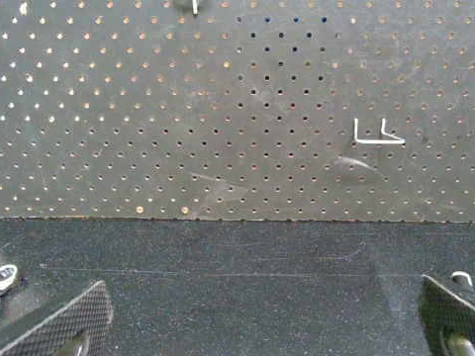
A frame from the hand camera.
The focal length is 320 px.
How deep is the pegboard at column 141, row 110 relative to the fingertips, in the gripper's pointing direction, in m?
Roughly 0.241 m.
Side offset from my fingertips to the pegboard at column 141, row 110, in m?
0.132 m to the left.
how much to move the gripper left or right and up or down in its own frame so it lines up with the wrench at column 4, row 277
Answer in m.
0.245 m to the left / 0.141 m down.
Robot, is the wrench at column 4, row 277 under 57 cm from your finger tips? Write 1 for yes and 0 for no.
1
